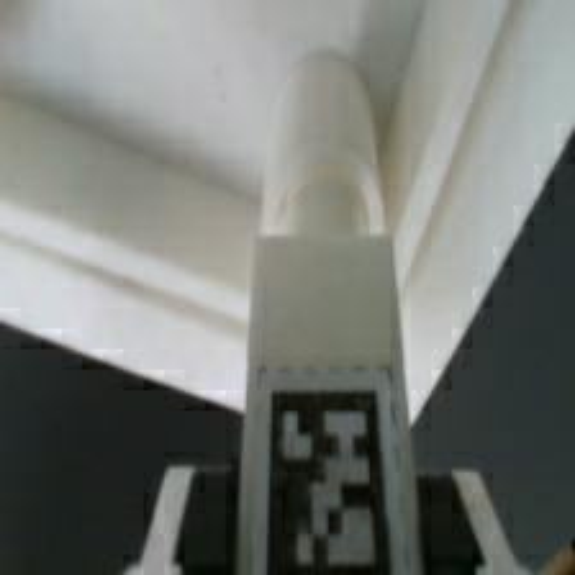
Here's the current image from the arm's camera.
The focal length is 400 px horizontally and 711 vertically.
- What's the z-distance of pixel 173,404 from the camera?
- 19.1 cm
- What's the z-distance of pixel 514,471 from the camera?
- 21.0 cm
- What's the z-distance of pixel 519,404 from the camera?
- 18.8 cm
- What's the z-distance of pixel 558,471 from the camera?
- 21.0 cm
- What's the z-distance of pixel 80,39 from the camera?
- 12.0 cm
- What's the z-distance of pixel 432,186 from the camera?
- 10.7 cm
